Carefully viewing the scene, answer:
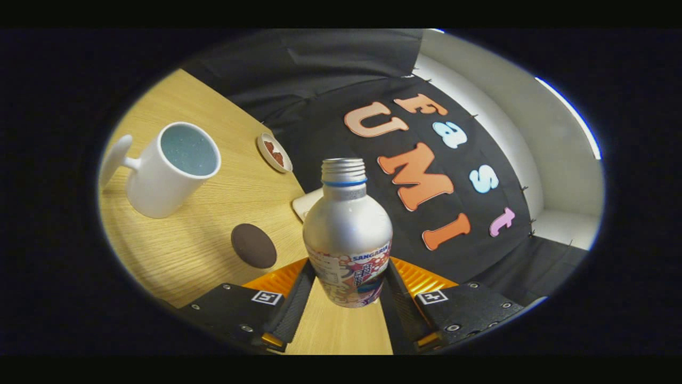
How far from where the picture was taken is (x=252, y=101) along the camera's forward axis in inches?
25.72

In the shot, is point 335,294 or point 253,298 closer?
point 253,298

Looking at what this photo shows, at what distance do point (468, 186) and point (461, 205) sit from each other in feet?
0.40

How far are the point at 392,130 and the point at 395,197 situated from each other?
377 millimetres

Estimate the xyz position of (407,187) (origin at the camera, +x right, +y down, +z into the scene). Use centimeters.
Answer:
(28.7, -6.3, 78.2)

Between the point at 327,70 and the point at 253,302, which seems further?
the point at 327,70

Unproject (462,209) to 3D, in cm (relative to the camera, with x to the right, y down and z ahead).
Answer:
(58.4, 5.9, 73.9)

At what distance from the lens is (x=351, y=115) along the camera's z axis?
809mm

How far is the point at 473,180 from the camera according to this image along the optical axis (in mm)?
729

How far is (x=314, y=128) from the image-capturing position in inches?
32.59

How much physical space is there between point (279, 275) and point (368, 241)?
0.07 meters

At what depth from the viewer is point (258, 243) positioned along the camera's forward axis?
26.1cm

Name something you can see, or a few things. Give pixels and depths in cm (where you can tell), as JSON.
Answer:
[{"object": "white ceramic cup", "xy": [170, 170]}, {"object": "round dark-brown coaster", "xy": [253, 246], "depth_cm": 24.5}, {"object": "uncapped silver aluminium bottle", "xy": [347, 240], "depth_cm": 10.1}]

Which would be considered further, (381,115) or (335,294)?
(381,115)

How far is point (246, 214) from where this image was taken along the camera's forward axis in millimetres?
279

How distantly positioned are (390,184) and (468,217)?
46.3cm

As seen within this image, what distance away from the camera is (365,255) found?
0.343 feet

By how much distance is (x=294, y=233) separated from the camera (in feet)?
1.37
